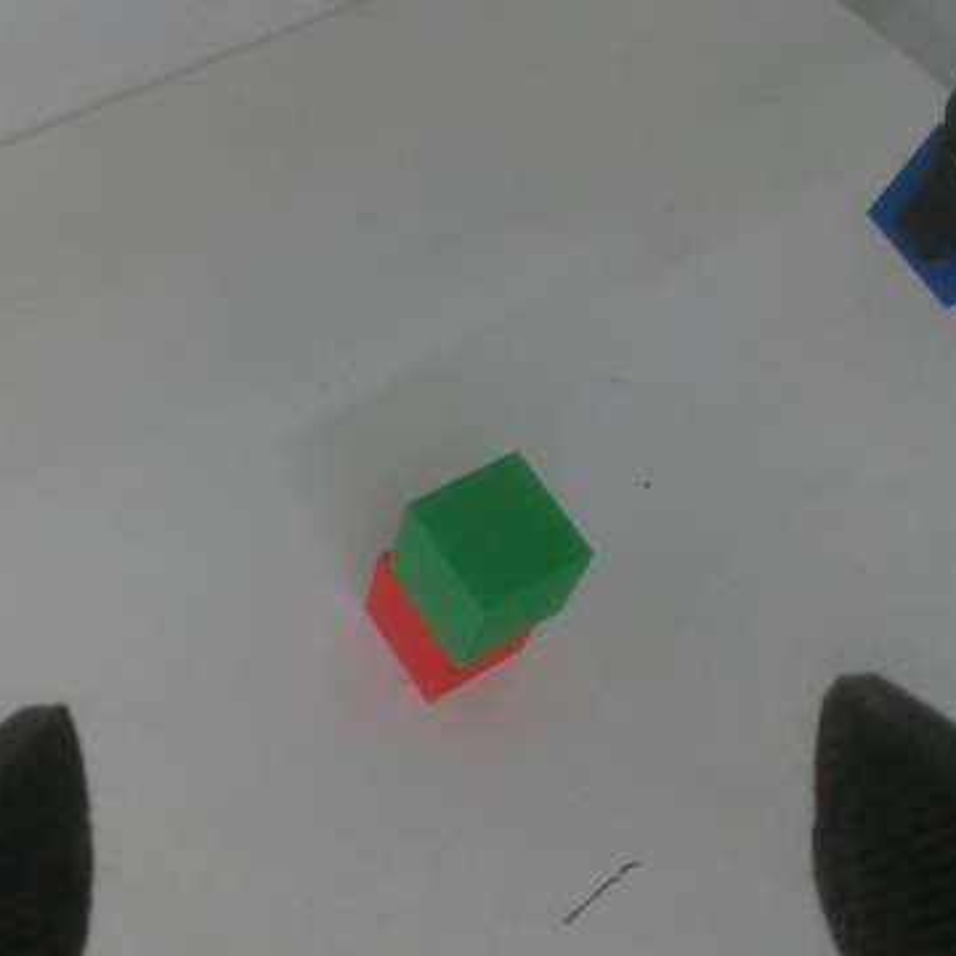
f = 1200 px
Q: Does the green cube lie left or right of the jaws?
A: Measured against the claw, the green cube lies right.
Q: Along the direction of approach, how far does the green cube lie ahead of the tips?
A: Depth-wise, along the approach, the green cube lies in front of the fingers by 11.3 inches.
